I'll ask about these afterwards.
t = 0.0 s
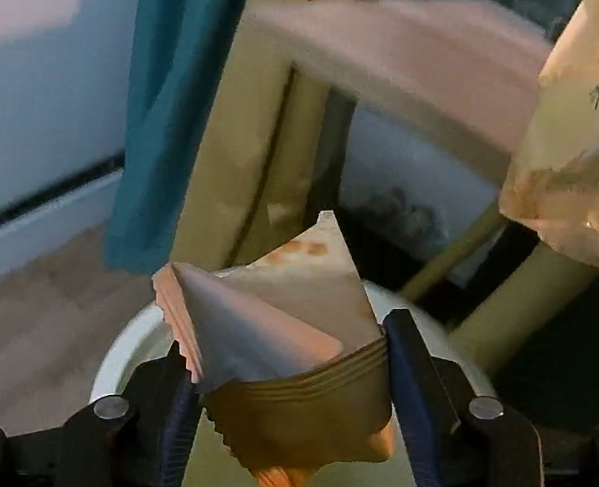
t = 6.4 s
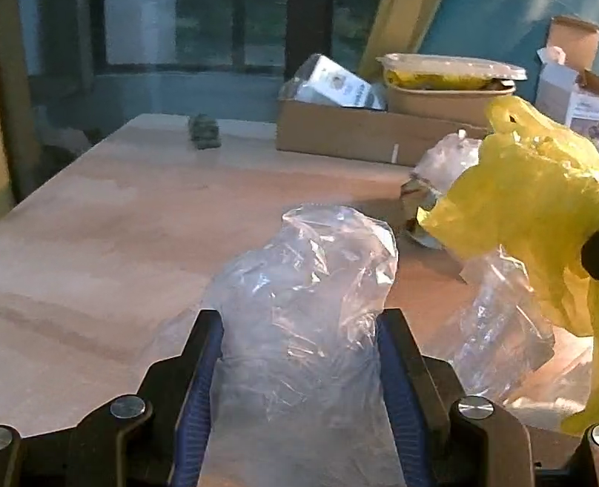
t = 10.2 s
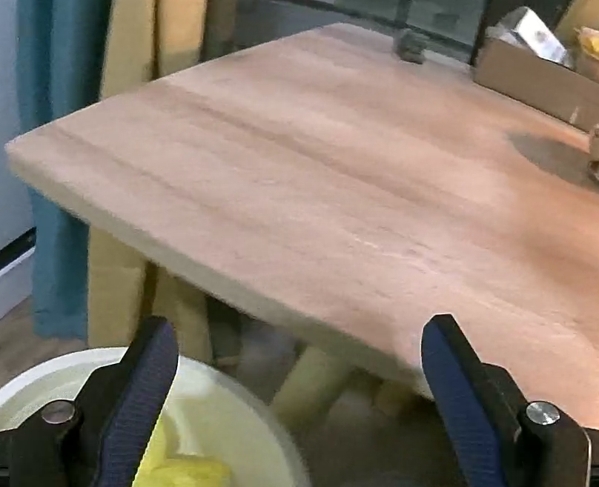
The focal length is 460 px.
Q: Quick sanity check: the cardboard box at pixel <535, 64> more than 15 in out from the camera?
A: yes
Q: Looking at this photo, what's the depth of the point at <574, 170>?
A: 14.9 in
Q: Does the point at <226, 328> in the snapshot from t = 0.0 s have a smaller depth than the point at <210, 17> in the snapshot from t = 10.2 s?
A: yes
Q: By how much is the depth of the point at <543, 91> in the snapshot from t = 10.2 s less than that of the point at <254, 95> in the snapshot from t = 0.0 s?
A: 5.8 in
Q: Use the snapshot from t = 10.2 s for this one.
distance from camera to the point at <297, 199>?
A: 9.8 in
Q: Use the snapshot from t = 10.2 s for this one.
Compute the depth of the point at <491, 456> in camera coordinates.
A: 2.8 in
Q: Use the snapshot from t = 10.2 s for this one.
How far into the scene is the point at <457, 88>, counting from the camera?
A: 19.6 in
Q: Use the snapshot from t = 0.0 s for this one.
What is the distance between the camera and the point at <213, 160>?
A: 28.7 in
